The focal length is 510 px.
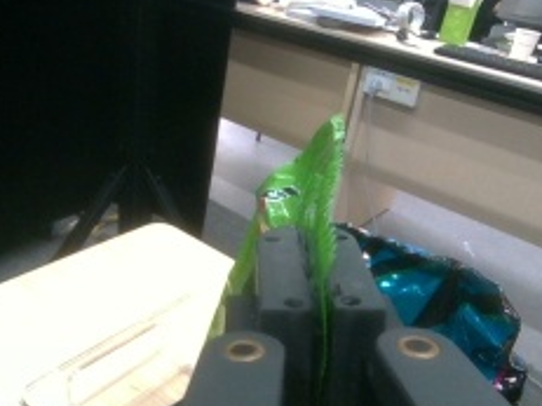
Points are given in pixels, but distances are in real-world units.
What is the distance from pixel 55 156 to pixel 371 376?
145.0 cm

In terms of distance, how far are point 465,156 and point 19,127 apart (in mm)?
1211

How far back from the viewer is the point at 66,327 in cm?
44.3

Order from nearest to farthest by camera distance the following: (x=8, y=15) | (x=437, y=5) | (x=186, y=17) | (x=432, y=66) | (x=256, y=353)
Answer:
(x=256, y=353) → (x=432, y=66) → (x=8, y=15) → (x=186, y=17) → (x=437, y=5)

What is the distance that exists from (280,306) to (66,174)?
1.477 metres

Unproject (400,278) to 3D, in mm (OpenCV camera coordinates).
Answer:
(55, 32, 218)

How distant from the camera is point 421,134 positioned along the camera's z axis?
1.552 metres

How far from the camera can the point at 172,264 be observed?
21.82 inches

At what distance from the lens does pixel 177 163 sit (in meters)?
1.494

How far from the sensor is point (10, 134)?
126.3cm

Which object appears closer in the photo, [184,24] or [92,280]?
[92,280]

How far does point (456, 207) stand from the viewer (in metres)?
1.556

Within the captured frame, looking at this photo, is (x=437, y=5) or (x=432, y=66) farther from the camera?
(x=437, y=5)

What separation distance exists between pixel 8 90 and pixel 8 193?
0.900ft

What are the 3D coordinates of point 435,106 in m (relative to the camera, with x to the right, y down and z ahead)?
(0.471, -0.275, 1.501)

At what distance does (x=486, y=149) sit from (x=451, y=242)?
27.65 inches

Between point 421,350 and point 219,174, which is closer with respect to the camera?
point 421,350

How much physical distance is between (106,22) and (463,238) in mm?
1576

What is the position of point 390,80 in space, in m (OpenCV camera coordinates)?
(0.352, -0.358, 1.540)

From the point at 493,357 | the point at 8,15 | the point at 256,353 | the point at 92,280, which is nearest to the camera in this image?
the point at 256,353

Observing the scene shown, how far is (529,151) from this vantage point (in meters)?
1.388

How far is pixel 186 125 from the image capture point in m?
1.428

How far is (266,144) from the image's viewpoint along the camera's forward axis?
8.771 feet
